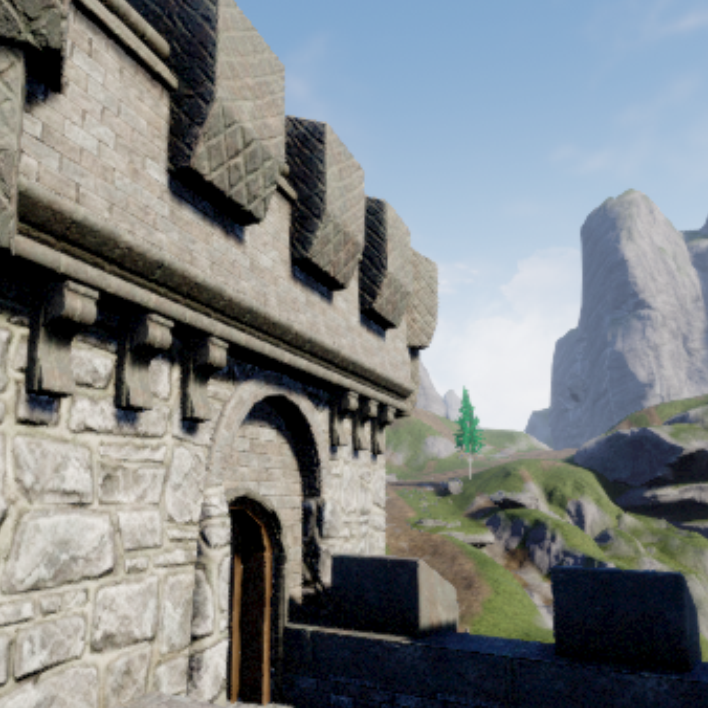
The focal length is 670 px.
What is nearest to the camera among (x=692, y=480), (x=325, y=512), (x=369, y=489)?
(x=325, y=512)

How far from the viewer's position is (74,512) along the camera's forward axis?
5363mm

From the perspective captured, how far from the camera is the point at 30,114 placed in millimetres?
4699

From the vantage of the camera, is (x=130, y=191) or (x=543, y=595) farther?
(x=543, y=595)

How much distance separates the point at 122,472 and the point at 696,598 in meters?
62.3

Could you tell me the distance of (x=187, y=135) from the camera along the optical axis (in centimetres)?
617

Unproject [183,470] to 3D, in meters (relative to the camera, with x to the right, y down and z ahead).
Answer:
(-1.78, 1.22, 6.82)

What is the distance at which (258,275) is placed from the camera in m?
7.70

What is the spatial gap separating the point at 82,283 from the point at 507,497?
6439cm

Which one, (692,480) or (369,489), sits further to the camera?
(692,480)

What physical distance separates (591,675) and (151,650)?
179 inches

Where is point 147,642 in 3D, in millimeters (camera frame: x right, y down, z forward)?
(-1933, 2701, 6058)

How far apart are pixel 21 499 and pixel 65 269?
176 cm

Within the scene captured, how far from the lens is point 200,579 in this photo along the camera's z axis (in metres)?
6.83

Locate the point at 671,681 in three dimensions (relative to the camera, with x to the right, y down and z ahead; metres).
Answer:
(3.15, 3.28, 6.63)

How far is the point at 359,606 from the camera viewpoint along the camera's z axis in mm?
8794

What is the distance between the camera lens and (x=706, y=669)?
696 centimetres

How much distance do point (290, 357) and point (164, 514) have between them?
107 inches

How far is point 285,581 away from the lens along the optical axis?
914 cm

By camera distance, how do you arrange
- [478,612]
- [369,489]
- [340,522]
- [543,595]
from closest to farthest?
[340,522] < [369,489] < [478,612] < [543,595]

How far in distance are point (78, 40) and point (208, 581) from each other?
200 inches

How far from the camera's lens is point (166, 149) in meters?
6.20

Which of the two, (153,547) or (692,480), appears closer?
(153,547)
